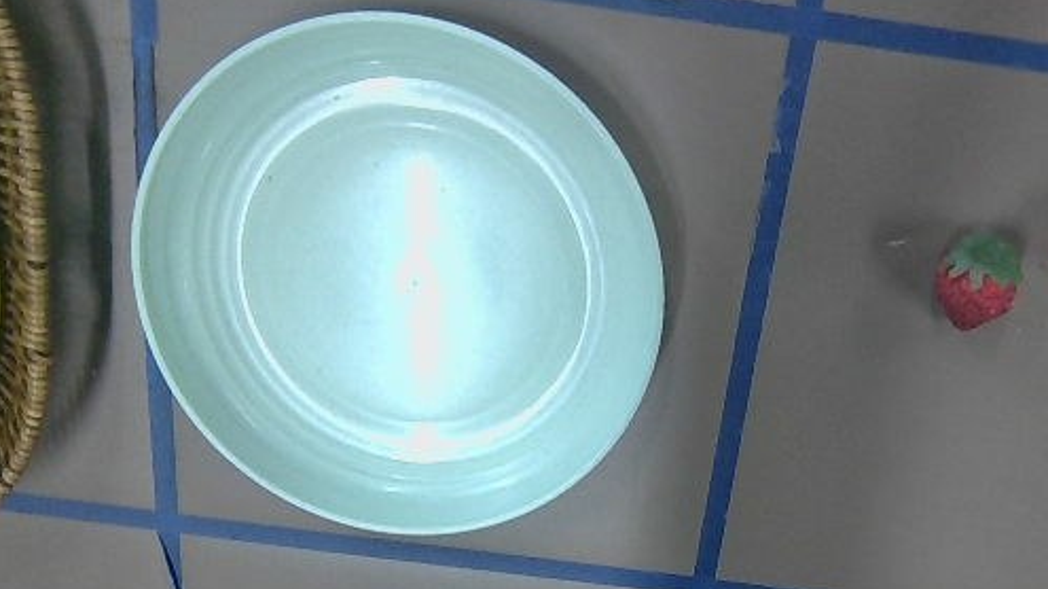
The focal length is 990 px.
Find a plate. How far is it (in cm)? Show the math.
Position in the image: (399, 282)
Opposite edges: (134, 273), (661, 273)
Span in pixels = 661 - 134 = 527 px
Physical span ≈ 19.4 cm
Depth = focal length · physical span / span in pixels = 990 · 19.4 / 527 = 36.4 cm
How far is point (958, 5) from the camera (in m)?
0.351
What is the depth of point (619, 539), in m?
0.434
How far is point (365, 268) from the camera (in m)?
0.381
